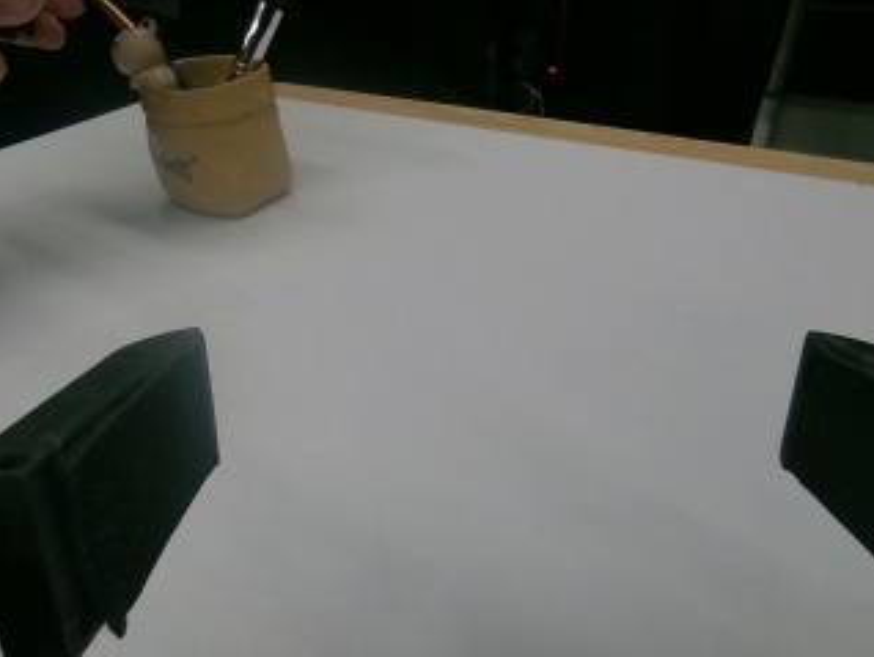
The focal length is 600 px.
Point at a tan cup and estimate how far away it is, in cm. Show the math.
Location: (213, 122)
Endpoints: (152, 151), (279, 123)
Span in pixels = √((279 − 152)² + (151 − 123)²) = 130 px
Real span ≈ 7.5 cm
Depth = focal length × real span / span in pixels = 600 × 7.5 / 130 = 34.6 cm
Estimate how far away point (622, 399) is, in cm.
21.9
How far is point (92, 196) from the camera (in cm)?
39.8
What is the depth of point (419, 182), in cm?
38.3
